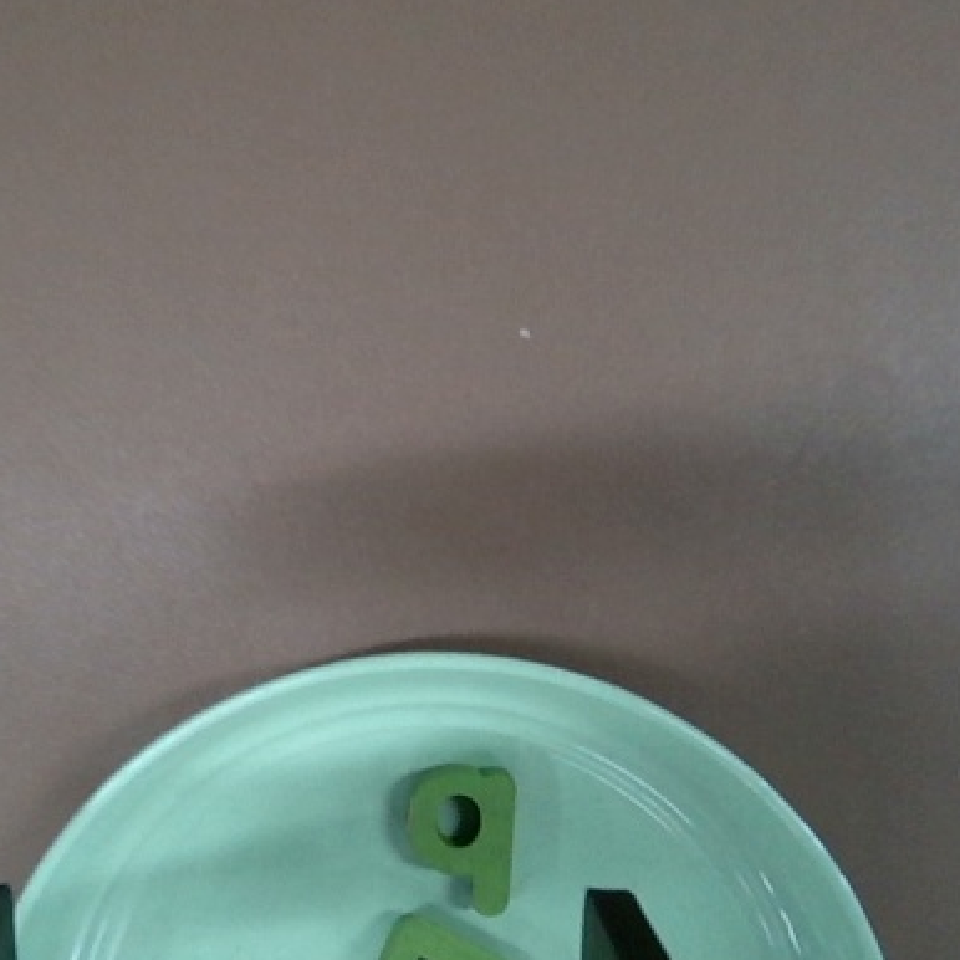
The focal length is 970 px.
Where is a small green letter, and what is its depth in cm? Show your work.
Pixel: (468, 846)
Endpoints: (411, 840), (511, 840)
Size in pixels = 511 − 411 = 100 px
True size ≈ 2.3 cm
Depth = focal length × true size ÷ size in pixels = 970 × 2.3 ÷ 100 = 22.3 cm
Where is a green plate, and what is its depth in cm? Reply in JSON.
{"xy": [210, 913], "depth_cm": 22.8}
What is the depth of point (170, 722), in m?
0.23
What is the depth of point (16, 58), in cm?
22.4
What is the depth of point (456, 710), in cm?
21.8
